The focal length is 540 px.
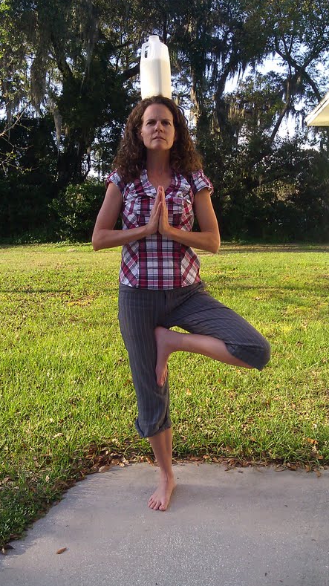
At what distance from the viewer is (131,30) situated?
18696mm

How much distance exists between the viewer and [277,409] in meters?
3.55

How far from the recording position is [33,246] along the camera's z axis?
17.5 m

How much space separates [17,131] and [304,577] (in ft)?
64.6

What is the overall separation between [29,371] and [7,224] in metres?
16.0

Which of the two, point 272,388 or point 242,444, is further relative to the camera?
point 272,388

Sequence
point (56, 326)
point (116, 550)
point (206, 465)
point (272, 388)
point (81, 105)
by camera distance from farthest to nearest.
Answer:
point (81, 105)
point (56, 326)
point (272, 388)
point (206, 465)
point (116, 550)

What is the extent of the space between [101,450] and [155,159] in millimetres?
1646

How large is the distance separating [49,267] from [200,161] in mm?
8689

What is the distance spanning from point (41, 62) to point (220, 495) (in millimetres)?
16760

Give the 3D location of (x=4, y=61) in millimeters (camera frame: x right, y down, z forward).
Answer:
(-4693, -6779, 15863)

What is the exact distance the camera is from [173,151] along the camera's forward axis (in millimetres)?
2375

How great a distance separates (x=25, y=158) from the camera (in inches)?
781

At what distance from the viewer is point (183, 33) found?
60.7 feet

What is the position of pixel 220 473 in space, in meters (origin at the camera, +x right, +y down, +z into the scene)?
(0.29, 0.92, 2.77)

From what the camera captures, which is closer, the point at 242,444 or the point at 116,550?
the point at 116,550

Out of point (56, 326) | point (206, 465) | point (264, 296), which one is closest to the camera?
point (206, 465)

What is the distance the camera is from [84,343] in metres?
5.05

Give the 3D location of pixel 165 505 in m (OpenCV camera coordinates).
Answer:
(0.00, 0.95, 2.42)

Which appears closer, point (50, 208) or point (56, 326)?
point (56, 326)

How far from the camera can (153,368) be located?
2.33m

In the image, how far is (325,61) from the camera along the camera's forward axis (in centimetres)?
2026

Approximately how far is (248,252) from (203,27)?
8956 millimetres
